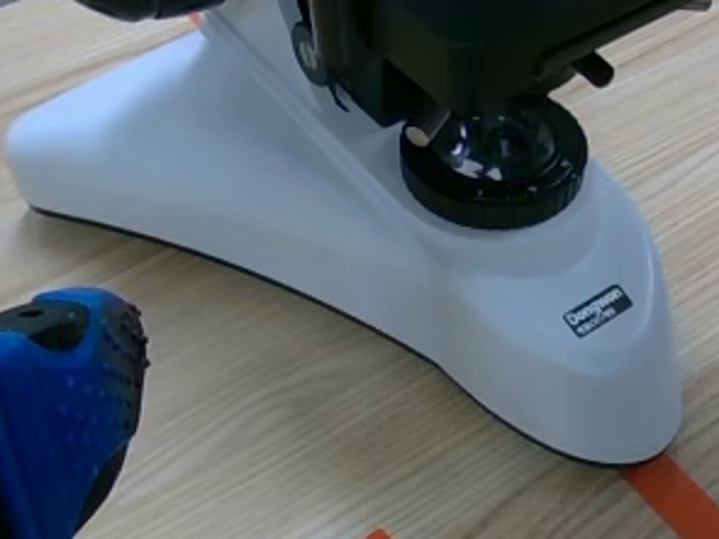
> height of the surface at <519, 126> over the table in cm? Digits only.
9.0
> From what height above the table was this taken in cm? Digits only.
30.0
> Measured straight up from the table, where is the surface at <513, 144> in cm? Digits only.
8.9
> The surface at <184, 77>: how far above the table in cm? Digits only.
5.5
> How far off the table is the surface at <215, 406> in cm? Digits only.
0.0
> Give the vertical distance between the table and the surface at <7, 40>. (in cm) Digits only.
0.0
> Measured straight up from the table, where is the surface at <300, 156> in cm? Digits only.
5.8
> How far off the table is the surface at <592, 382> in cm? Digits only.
4.4
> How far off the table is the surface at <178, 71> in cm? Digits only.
5.5
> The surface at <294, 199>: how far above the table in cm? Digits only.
5.3
